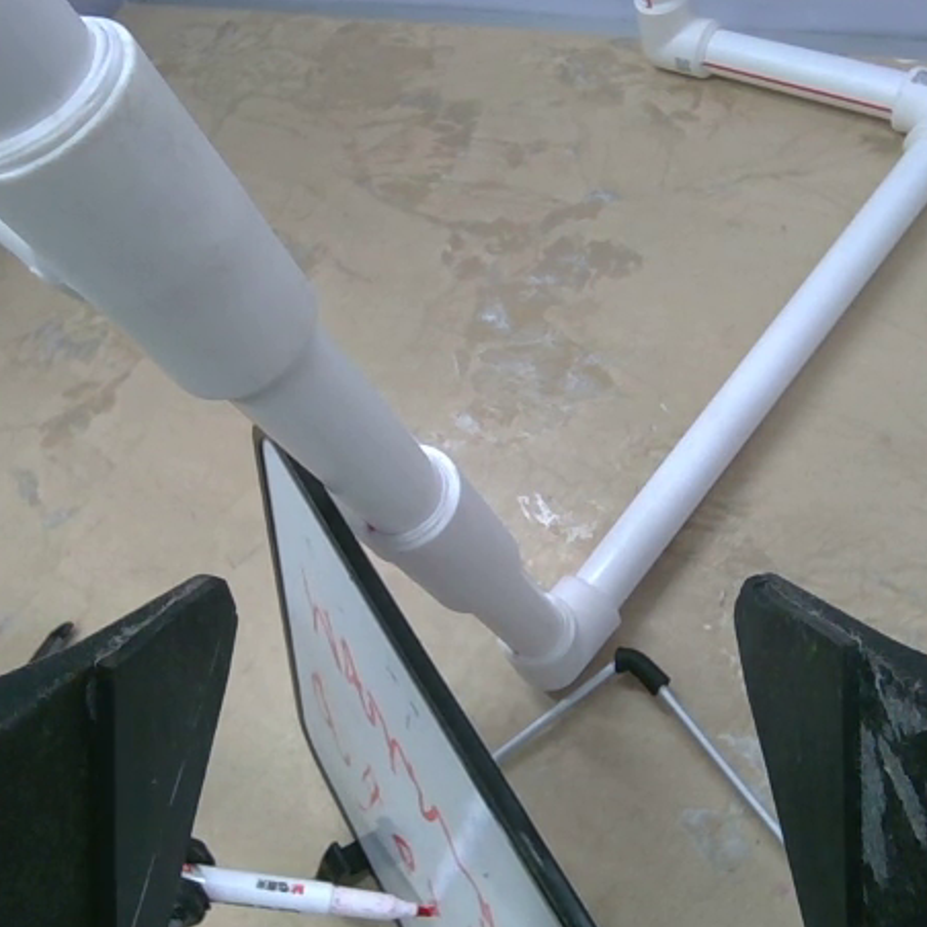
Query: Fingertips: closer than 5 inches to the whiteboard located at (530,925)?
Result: Yes.
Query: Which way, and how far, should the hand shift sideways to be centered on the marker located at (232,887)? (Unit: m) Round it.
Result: 0.08 meters to the left.
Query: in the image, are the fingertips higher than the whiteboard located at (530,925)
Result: Yes.
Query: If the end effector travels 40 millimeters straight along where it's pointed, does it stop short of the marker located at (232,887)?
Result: No.
